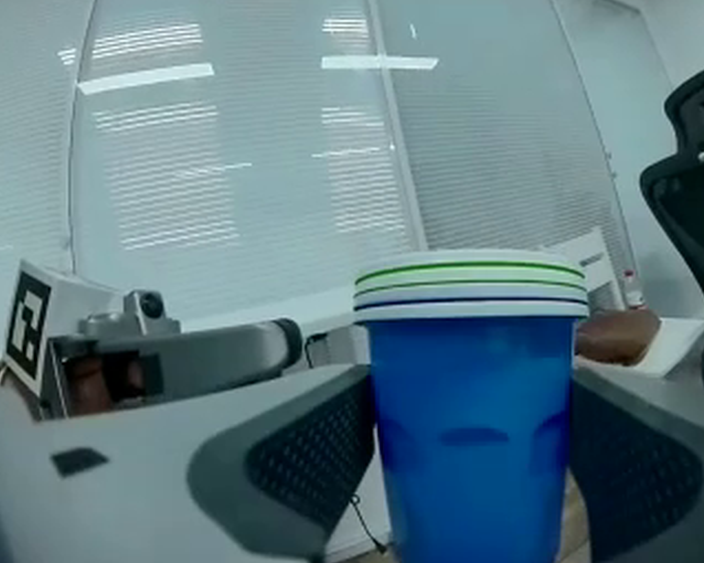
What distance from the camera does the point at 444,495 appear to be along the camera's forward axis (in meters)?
0.079

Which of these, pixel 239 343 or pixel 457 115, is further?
pixel 457 115

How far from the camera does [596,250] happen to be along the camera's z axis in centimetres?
113.2

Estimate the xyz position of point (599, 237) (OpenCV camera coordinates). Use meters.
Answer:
(1.019, -0.147, 1.136)

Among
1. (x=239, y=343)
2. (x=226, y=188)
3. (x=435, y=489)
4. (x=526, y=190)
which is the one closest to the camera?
(x=435, y=489)

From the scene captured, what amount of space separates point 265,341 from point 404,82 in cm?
120.4

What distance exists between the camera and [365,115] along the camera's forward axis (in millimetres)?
1089

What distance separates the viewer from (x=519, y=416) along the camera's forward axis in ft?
0.233

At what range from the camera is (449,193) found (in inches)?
44.11

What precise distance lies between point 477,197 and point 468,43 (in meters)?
0.713

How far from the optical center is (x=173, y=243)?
3.363 feet

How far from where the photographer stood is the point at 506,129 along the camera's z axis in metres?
1.156

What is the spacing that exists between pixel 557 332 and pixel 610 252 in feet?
5.330

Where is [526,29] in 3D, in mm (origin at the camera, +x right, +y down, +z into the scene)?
(785, -1232, 1177)

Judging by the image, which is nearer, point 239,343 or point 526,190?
point 239,343

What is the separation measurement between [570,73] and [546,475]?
73.96 inches

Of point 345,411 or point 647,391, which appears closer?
point 647,391

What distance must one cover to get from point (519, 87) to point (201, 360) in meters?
1.542

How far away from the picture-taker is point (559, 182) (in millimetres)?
1195

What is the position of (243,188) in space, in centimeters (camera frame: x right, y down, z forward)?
(-34.3, -27.1, 104.8)

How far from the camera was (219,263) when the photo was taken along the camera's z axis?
1.043 m

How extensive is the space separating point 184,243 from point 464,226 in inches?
35.73

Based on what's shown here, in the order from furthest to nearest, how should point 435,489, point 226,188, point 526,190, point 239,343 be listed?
point 526,190
point 226,188
point 239,343
point 435,489
